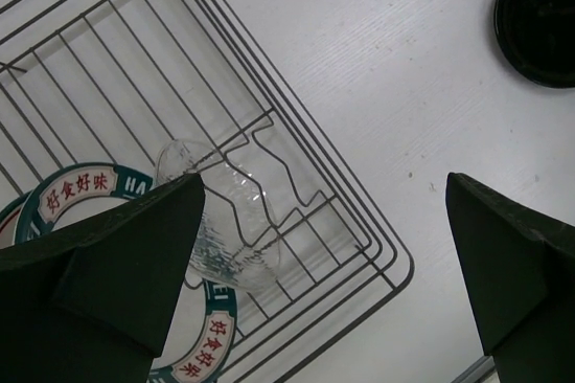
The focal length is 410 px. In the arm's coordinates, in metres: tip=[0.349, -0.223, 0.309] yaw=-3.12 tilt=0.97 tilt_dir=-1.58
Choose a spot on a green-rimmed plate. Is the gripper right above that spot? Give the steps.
Green-rimmed plate: at (82, 189)
Where the gripper would land: (319, 175)
Gap right in the image ≈ -0.190 m
Gap up in the image ≈ -0.010 m
Image right, in the arm's axes = (cos(yaw), sin(yaw)) = (cos(-3.12), sin(-3.12)) = (-1.000, -0.022)
Image up, in the arm's axes = (-sin(yaw), cos(yaw)) = (0.022, -1.000)
Move = gap right · image right + gap up · image up = -0.190 · (-1.000, -0.022) + (-0.010) · (0.022, -1.000) = (0.190, 0.014) m
New position = tip + move = (0.349, -0.223) + (0.190, 0.014) = (0.539, -0.209) m
Length of the move = √(0.190² + 0.014²) = 0.191 m
Lined up (within 0.02 m)? 0.191 ≥ 0.02, so no
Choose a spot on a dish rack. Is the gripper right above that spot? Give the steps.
Dish rack: at (129, 58)
Where the gripper would land: (319, 175)
Gap right in the image ≈ -0.201 m
Gap up in the image ≈ 0.124 m
Image right, in the arm's axes = (cos(yaw), sin(yaw)) = (cos(-3.12), sin(-3.12)) = (-1.000, -0.022)
Image up, in the arm's axes = (-sin(yaw), cos(yaw)) = (0.022, -1.000)
Move = gap right · image right + gap up · image up = -0.201 · (-1.000, -0.022) + 0.124 · (0.022, -1.000) = (0.204, -0.120) m
New position = tip + move = (0.349, -0.223) + (0.204, -0.120) = (0.553, -0.343) m
Length of the move = √(0.204² + (-0.120)²) = 0.237 m
Lined up (within 0.02 m)? 0.237 ≥ 0.02, so no
